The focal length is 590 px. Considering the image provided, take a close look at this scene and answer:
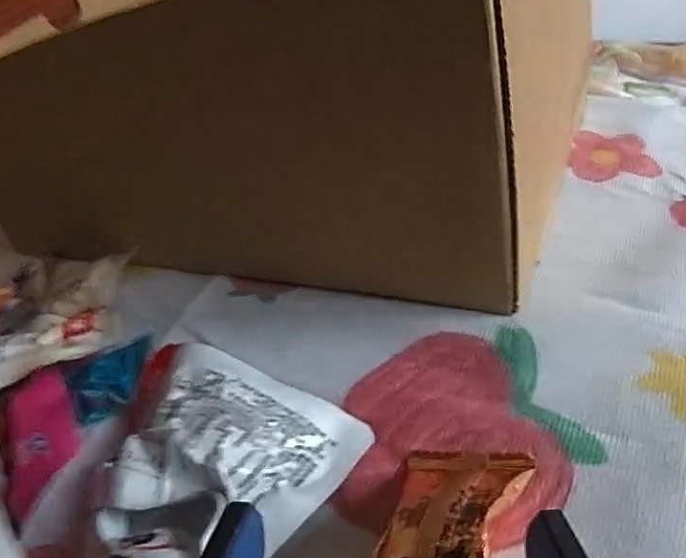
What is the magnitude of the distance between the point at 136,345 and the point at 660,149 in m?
0.256

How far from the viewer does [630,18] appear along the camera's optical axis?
5.161ft

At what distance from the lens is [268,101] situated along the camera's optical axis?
0.571 feet

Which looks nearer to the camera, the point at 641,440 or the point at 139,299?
the point at 641,440

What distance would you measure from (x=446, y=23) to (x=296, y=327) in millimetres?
121

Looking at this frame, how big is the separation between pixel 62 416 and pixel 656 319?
7.80 inches

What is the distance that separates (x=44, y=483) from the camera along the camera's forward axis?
15.4cm

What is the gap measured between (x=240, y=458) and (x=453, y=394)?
0.219 feet

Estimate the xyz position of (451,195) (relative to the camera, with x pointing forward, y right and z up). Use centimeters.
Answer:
(17.1, 3.1, 2.5)

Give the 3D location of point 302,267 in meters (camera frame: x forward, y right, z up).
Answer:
(0.224, -0.015, 0.004)

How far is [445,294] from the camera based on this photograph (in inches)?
7.87

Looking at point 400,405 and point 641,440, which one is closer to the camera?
point 641,440

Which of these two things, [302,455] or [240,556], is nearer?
[240,556]

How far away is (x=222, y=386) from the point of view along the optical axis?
177 mm

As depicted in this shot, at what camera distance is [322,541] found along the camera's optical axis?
14.6 centimetres

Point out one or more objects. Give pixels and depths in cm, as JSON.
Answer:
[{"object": "small golden-brown wrapped snack", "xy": [437, 551], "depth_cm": 11.9}]

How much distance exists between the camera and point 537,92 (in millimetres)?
182

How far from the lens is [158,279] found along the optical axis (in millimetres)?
261
